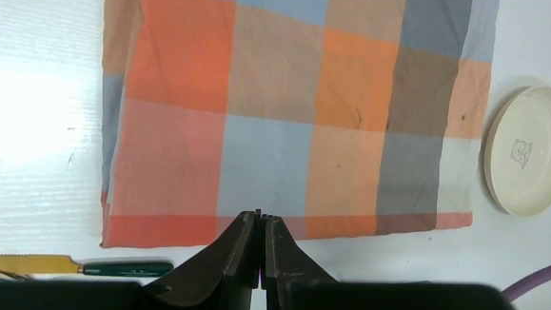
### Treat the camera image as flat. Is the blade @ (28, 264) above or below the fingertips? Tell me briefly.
In the camera image, the blade @ (28, 264) is below the fingertips.

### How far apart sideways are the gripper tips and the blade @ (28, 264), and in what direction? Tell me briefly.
About 20.8 cm to the left, I think.

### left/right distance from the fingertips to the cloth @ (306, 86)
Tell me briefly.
That's 3.9 cm to the right.

